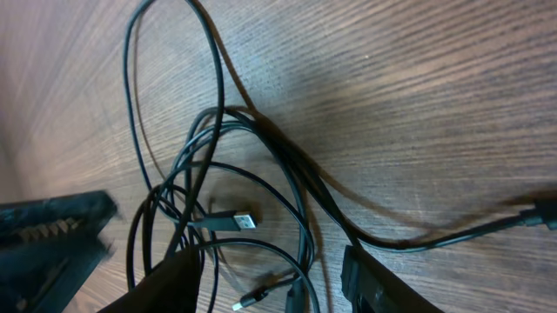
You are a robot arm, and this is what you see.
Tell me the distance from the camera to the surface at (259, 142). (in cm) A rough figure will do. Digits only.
17
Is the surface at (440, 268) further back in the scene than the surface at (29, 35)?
no
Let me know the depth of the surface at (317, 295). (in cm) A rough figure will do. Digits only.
17
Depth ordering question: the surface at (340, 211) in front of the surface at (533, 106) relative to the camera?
no
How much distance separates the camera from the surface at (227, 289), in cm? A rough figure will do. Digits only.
23
